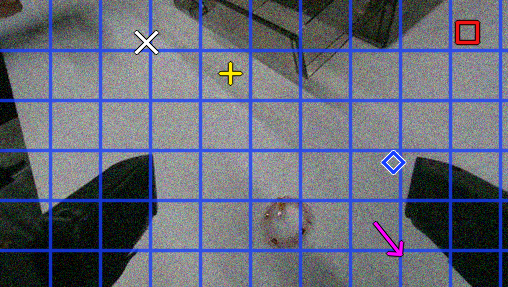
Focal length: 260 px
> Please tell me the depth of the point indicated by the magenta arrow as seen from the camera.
12 centimetres or so.
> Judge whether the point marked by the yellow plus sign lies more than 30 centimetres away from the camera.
No.
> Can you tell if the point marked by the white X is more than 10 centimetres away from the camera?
Yes.
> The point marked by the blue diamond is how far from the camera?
Approximately 14 centimetres.
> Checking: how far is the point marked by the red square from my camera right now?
18 centimetres or so.
